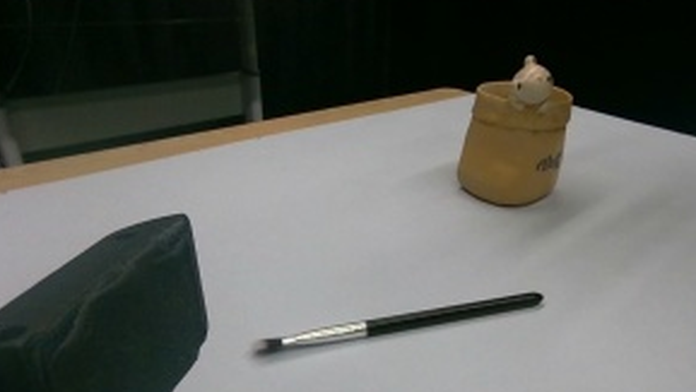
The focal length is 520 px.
Is the breadth of the pot seen at [514, 145] smaller than 2 inches? Answer in JSON.
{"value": false}
How far is the brush seen at [398, 323] from where the picture was taken? In inches, please. Answer in JSON.
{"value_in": 10.3}
How far away does the pot seen at [514, 145] sit from the point where this was shot? In inches, please. Answer in JSON.
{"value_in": 14.9}
how big is the pot seen at [514, 145] lengthwise
In inches, please. Answer in JSON.
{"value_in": 4.2}
